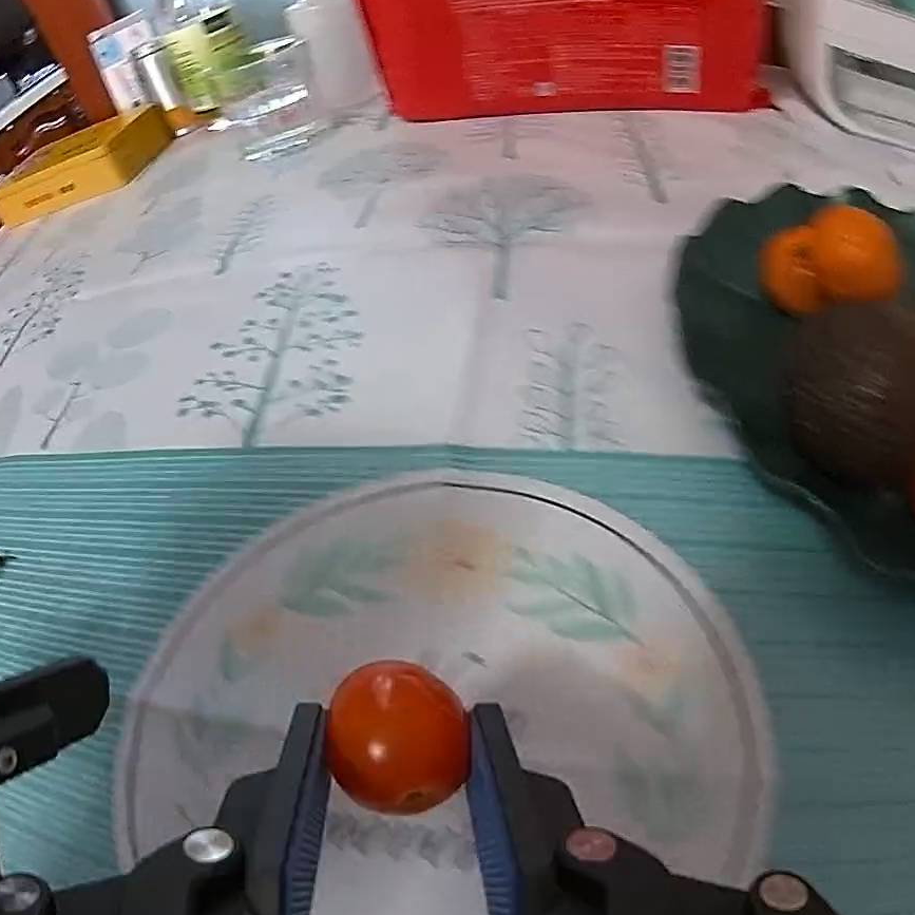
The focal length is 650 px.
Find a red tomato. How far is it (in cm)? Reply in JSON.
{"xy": [396, 735], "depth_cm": 10.8}
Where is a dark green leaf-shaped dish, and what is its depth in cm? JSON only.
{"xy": [737, 340], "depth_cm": 21.3}
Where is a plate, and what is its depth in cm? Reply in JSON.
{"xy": [531, 596], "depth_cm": 19.8}
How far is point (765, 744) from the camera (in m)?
0.157
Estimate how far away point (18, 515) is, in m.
0.277
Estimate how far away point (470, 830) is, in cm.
16.6
